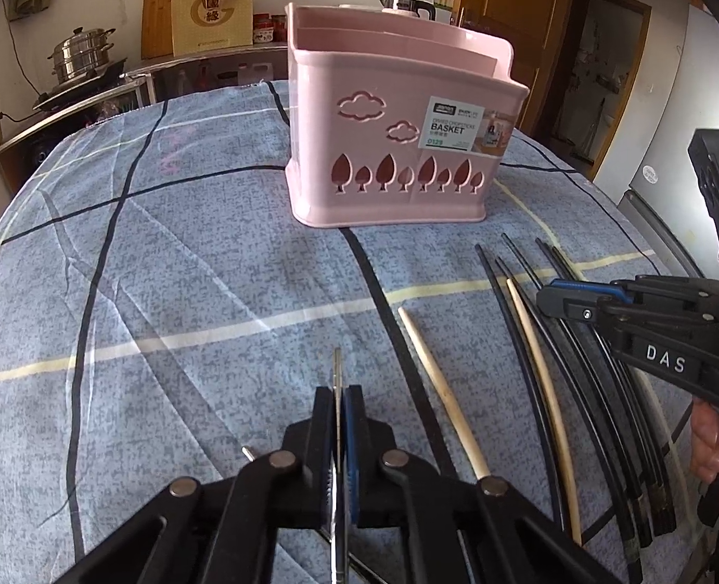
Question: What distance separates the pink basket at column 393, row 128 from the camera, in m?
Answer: 0.164 m.

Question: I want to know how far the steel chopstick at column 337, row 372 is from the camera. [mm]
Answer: 132 mm.

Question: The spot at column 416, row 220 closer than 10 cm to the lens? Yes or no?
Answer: No.

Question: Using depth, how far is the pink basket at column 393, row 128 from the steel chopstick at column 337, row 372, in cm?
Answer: 13.3 cm.

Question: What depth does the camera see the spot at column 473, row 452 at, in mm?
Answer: 116 mm.

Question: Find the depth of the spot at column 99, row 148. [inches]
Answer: 10.8 in.

